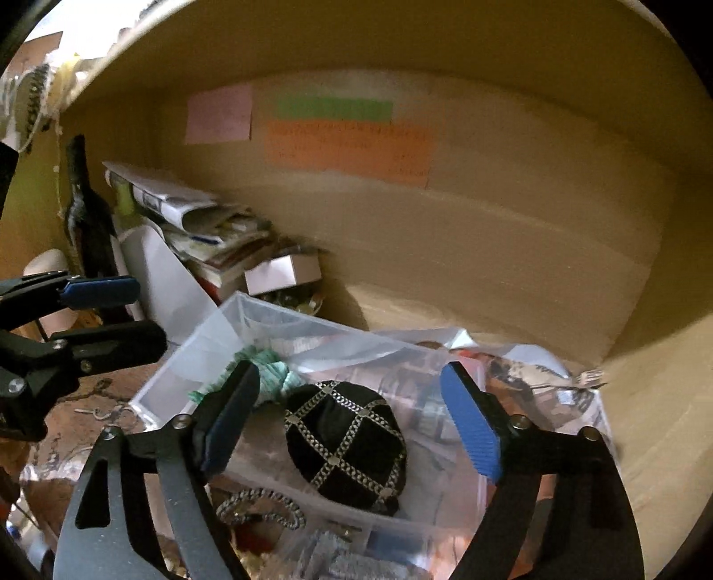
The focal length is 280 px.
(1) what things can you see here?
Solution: clear plastic bin, black item with crisscross trim, green cloth, dark bottle, stacked papers, sticky notes, beaded jewelry, gripper fingers
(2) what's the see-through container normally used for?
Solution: storing and organizing small items
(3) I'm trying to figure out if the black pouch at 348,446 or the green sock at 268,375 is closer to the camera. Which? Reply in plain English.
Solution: Between the black pouch at 348,446 and the green sock at 268,375, the lens is nearest to the black pouch.
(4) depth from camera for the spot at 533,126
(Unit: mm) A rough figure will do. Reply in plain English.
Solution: The estimated depth of the spot at 533,126 from the camera is 188 mm.
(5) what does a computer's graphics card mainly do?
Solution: renders images for the display
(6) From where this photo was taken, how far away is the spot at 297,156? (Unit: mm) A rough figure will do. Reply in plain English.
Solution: Judging by eye, the spot at 297,156 is 305 mm from the camera.
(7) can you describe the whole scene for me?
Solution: a robot gripper is reaching into a cluttered, cardboard-looking space with a clear plastic bin in the middle. the bin holds a black item with a crisscross pattern and some bunched green fabric. around it there's a dark bottle, a messy pile of papers and some jewelry, with colored notes stuck to the back wall.
